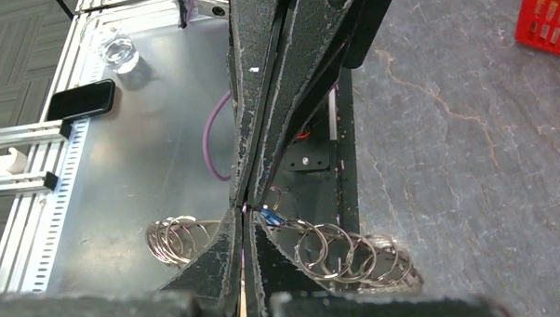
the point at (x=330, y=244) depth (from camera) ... 552 mm
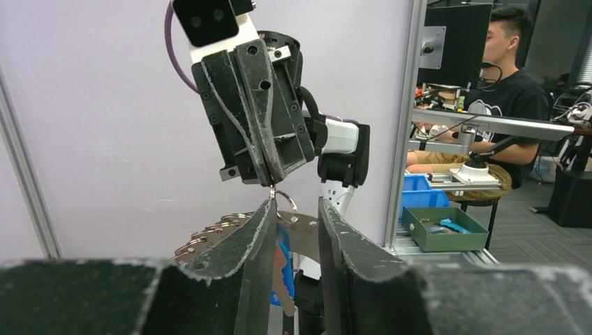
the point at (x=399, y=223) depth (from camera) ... 1042 mm
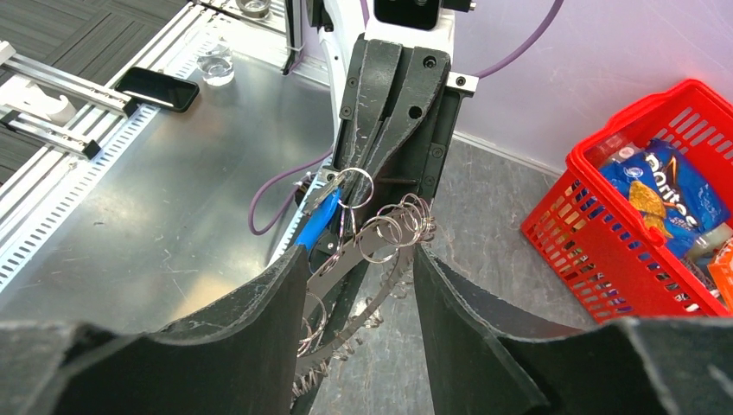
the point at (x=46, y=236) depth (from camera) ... 595 mm
